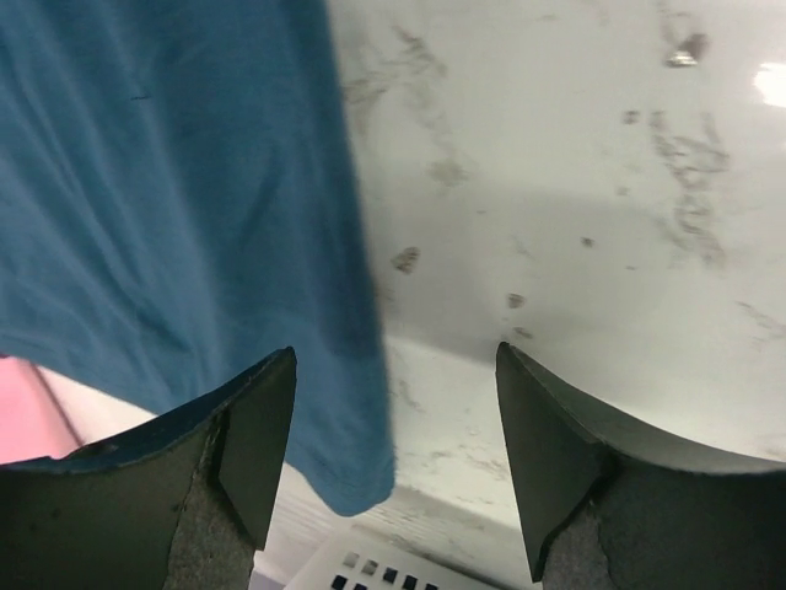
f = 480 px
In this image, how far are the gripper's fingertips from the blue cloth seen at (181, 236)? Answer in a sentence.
The straight-line distance between the gripper tips and the blue cloth seen at (181, 236) is 9.0 cm.
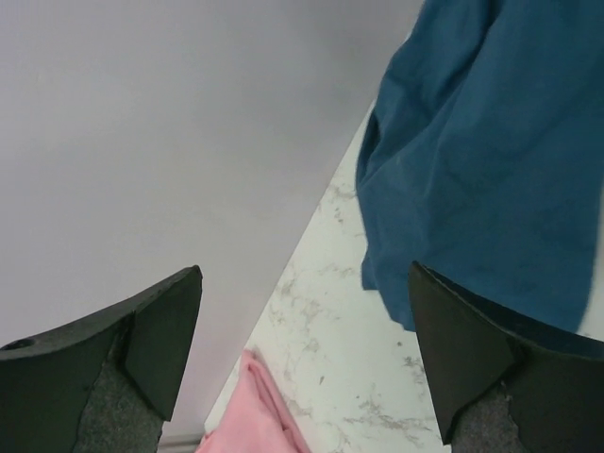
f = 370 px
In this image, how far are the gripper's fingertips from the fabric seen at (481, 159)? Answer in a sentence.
The straight-line distance between the gripper tips and the fabric seen at (481, 159) is 18.3 cm.
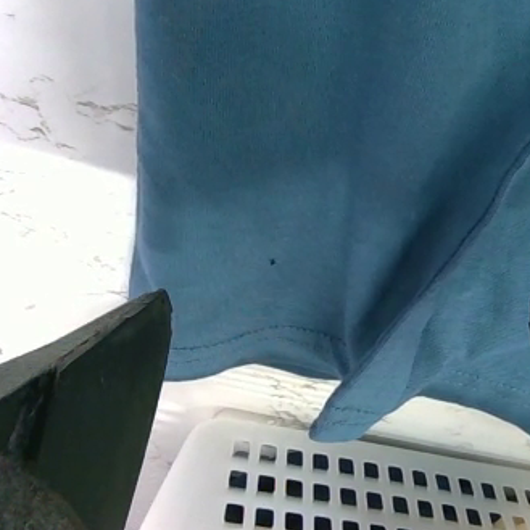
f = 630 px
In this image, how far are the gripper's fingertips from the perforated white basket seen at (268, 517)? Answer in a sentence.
The straight-line distance between the gripper tips and the perforated white basket seen at (268, 517) is 11.1 cm.
